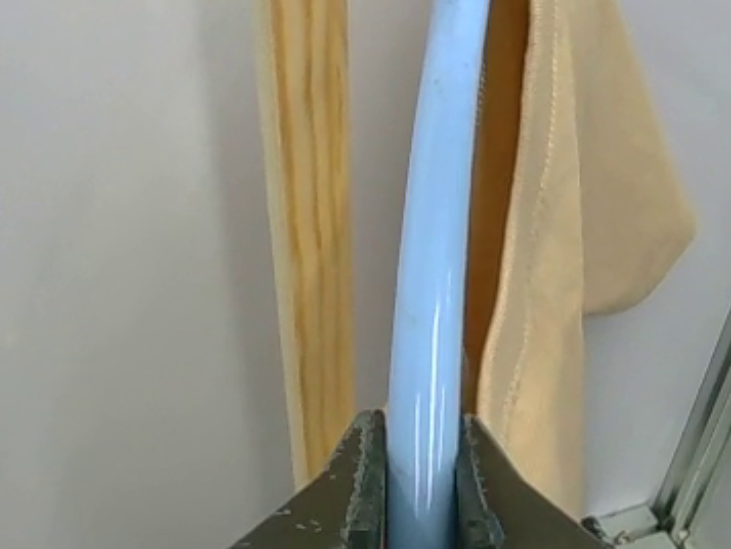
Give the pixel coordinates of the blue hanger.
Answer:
(435,216)

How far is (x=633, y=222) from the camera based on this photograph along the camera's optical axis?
42.9cm

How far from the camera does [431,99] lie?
5.51 inches

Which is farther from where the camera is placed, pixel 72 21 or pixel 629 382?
pixel 629 382

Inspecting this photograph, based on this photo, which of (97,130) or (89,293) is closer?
(97,130)

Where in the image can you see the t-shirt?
(576, 197)

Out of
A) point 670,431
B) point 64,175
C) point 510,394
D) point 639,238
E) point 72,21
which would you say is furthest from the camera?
point 670,431

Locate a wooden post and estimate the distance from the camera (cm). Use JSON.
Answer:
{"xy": [304, 132], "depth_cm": 24.2}

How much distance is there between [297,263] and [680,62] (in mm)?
273

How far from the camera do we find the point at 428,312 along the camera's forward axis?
0.125 m

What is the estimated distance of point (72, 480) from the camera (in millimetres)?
462

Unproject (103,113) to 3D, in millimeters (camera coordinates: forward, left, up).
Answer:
(348, 109, 66)

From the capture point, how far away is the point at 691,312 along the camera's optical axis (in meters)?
0.551

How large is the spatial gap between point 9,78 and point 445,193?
0.257m

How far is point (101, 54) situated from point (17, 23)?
3.1 cm

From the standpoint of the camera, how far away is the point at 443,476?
0.387 ft

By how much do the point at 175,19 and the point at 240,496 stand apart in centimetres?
30.4

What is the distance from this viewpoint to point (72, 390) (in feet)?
1.396

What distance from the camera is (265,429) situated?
486 mm

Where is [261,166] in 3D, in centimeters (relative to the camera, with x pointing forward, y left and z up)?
(38.4, 4.8, 5.0)
